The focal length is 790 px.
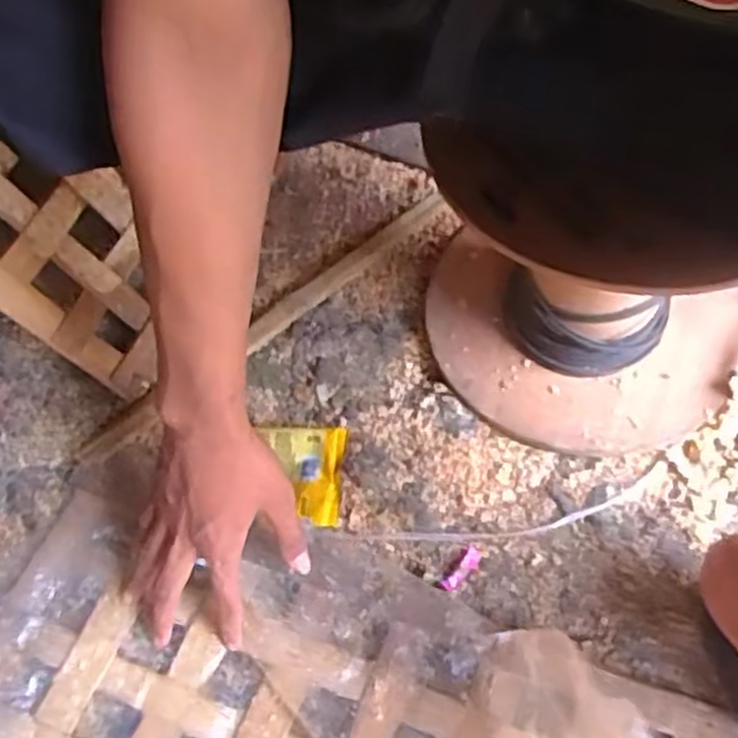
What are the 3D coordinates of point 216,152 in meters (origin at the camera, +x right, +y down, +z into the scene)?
(-0.070, -0.100, 0.361)

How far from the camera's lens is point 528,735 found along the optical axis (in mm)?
508

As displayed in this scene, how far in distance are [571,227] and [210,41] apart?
25.0 centimetres

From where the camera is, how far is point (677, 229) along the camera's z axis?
0.452 metres

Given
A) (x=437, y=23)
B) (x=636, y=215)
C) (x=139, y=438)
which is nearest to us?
(x=437, y=23)

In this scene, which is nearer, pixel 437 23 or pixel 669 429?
pixel 437 23

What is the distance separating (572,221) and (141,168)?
0.845ft

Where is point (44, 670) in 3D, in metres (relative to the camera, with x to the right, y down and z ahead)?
(-0.231, 0.215, 0.560)

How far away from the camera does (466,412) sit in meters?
0.682

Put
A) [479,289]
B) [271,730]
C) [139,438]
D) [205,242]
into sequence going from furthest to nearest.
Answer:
[479,289] > [139,438] > [271,730] > [205,242]

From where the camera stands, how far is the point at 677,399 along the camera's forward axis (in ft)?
2.207

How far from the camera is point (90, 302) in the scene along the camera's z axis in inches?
26.26

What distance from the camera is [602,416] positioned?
2.194ft

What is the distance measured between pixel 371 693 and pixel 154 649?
16.1cm

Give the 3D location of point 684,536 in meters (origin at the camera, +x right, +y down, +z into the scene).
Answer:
(0.244, 0.130, 0.608)

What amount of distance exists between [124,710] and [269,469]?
0.670ft

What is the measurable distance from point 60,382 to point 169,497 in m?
0.257

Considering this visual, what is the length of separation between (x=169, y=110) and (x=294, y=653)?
381 mm

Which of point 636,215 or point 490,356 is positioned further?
point 490,356

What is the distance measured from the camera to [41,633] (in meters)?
0.571

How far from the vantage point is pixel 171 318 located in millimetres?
428

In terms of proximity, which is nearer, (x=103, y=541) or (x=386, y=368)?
(x=103, y=541)

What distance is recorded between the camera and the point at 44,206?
643 mm
